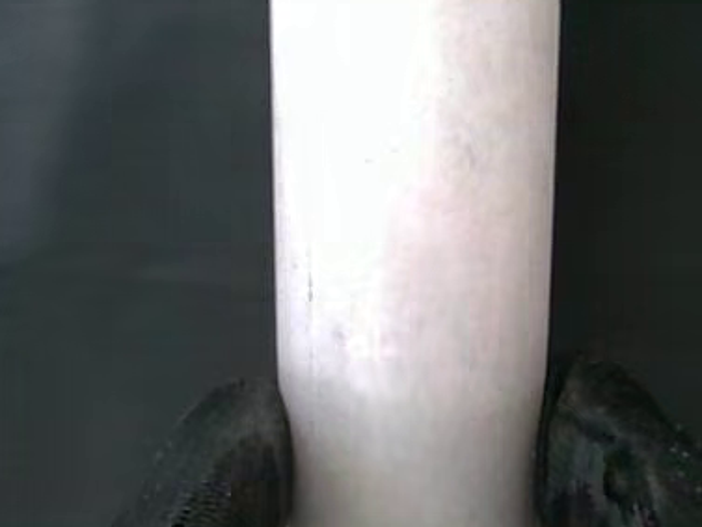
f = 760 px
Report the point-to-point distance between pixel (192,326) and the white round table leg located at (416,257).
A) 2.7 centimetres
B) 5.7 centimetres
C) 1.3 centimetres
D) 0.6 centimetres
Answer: B
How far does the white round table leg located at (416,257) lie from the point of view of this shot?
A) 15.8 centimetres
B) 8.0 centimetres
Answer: B
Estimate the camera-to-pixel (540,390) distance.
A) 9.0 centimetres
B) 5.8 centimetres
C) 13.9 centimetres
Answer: A
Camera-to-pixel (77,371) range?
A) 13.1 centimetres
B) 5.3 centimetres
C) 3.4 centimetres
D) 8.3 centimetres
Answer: A
